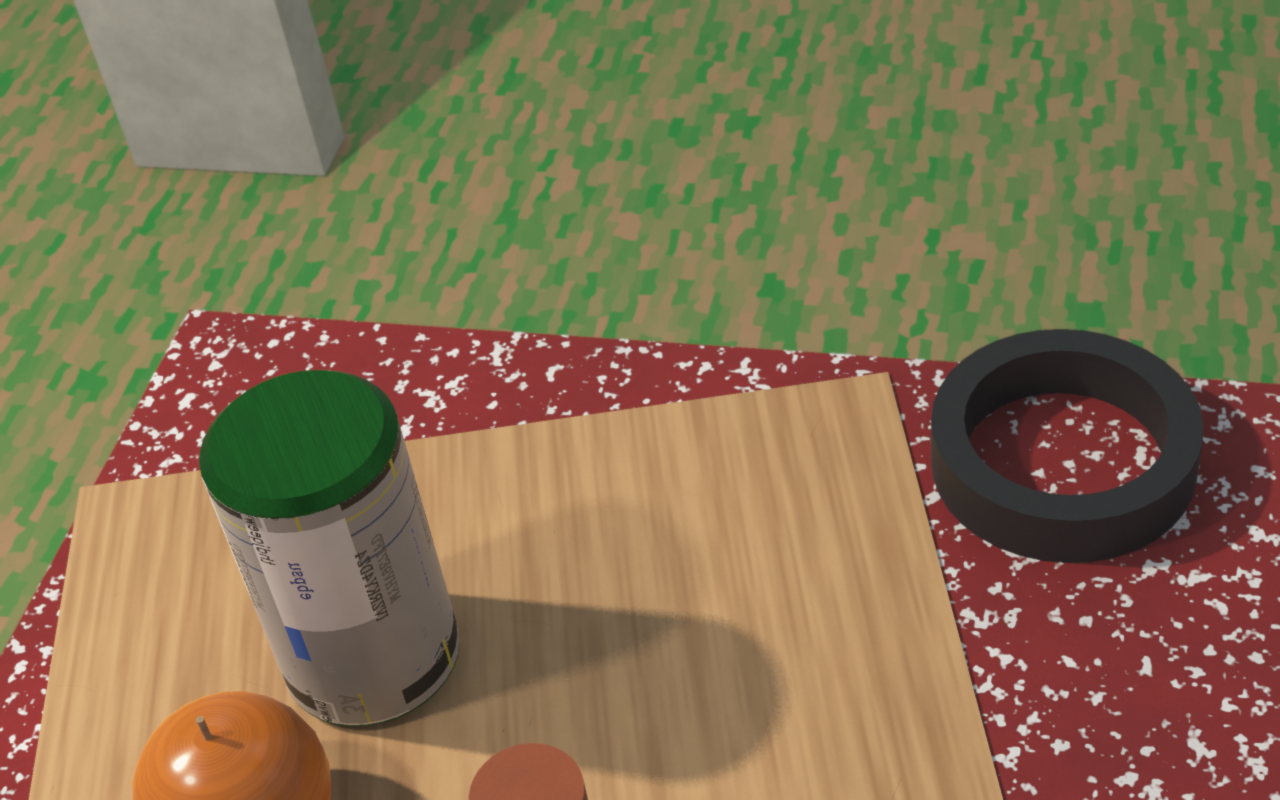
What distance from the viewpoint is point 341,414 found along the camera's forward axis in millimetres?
616

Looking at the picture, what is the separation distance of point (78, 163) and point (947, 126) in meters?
1.148

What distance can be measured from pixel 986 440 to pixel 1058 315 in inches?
55.35

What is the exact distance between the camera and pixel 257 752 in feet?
1.983

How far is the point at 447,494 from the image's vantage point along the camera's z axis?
753 mm

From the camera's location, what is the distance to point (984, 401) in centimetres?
74.5

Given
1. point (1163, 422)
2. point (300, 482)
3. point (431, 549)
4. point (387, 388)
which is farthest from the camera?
point (387, 388)

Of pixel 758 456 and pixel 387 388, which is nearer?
pixel 758 456

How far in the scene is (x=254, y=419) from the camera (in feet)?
2.029

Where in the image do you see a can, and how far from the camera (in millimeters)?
[333,544], 604 millimeters

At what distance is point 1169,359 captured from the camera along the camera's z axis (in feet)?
6.689

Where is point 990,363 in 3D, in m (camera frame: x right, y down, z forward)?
(0.138, -0.014, 0.740)

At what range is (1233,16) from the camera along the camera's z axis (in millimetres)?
2464

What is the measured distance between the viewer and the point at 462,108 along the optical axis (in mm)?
2507

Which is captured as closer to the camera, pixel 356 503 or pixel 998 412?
pixel 356 503

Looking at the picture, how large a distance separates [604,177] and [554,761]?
1.918 meters

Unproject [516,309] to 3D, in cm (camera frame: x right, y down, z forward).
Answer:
(-14.5, -10.6, 221.2)

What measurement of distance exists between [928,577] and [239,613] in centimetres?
26.2
